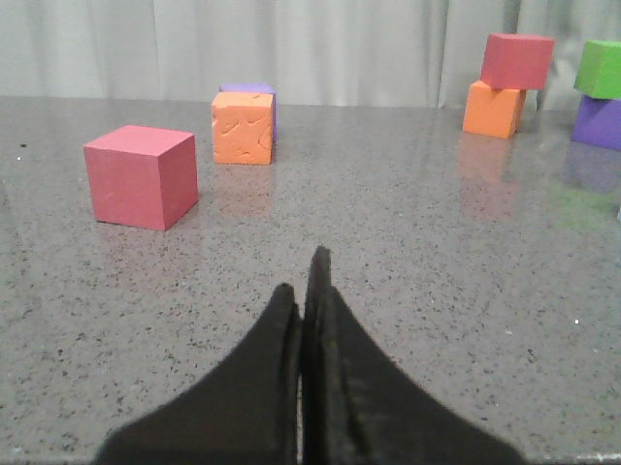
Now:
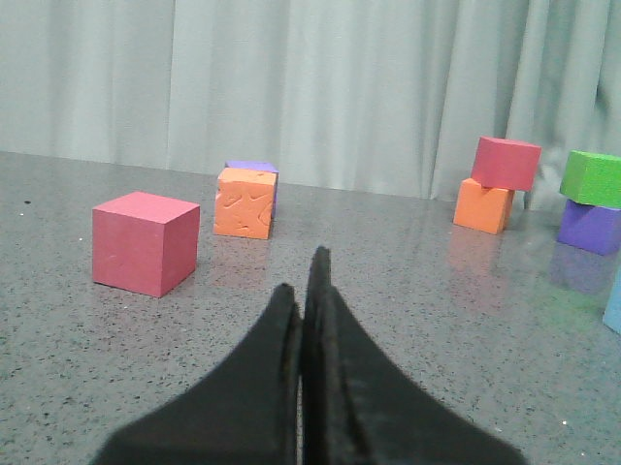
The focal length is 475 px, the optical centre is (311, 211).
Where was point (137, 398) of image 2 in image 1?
[148, 329]
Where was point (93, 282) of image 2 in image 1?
[96, 220]
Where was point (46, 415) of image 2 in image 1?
[60, 351]
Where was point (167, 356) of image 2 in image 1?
[175, 286]
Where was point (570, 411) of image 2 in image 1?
[582, 309]
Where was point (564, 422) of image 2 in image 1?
[576, 321]
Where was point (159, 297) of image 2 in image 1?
[164, 231]
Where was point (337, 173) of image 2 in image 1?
[338, 89]
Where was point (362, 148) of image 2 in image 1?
[363, 59]
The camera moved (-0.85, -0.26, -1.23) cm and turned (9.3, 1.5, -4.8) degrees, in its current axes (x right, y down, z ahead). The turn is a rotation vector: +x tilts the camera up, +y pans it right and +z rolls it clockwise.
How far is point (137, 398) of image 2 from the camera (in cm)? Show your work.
Same point in image 1: (148, 329)
Lens distortion: small
Corrected for the turn = (148, 329) rotated by (-9.3, -1.5, 4.8) degrees = (111, 401)
Shift in x = 111 - 137 = -26 px
Pixels from centre = 111 - 311 = -200 px
Depth = (focal length * move right - pixels from centre * move ahead) / shift = (475 * (-0.85) - (-200) * (-1.23)) / (-26) = (-403.75 - 246) / (-26) = -649.75 / (-26) = 25.0 cm
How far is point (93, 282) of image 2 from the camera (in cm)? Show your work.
Same point in image 1: (96, 220)
Lens distortion: small
Corrected for the turn = (96, 220) rotated by (-9.3, -1.5, 4.8) degrees = (75, 279)
Shift in x = 75 - 93 = -18 px
Pixels from centre = 75 - 311 = -236 px
Depth = (focal length * move right - pixels from centre * move ahead) / shift = (475 * (-0.85) - (-236) * (-1.23)) / (-18) = (-403.75 - 290.28) / (-18) = -694.03 / (-18) = 38.6 cm
